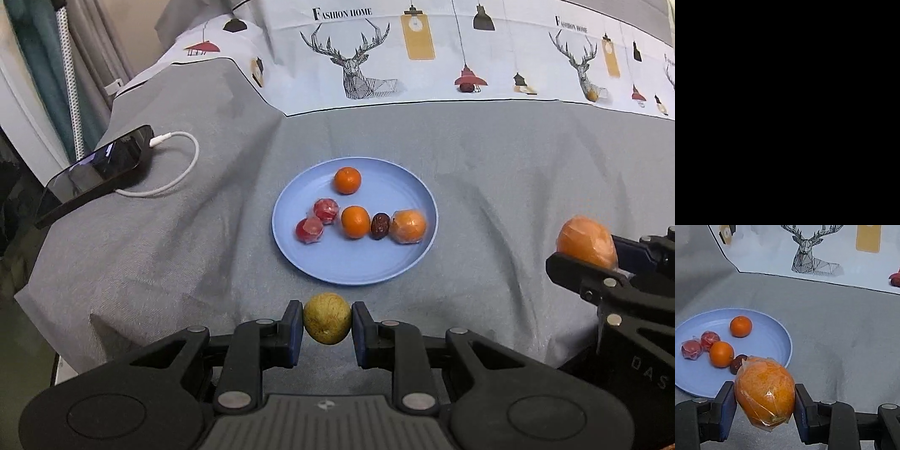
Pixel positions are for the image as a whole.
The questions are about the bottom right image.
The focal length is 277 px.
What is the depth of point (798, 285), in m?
0.605
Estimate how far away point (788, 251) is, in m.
0.692
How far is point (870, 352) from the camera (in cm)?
42.7
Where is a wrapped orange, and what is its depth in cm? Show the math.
Pixel: (764, 395)
Edge pixels: (735, 393), (795, 393)
Size in the image = 795 - 735 = 60 px
True size ≈ 2.9 cm
Distance from the camera = focal length * true size / size in the image = 277 * 2.9 / 60 = 13.4 cm
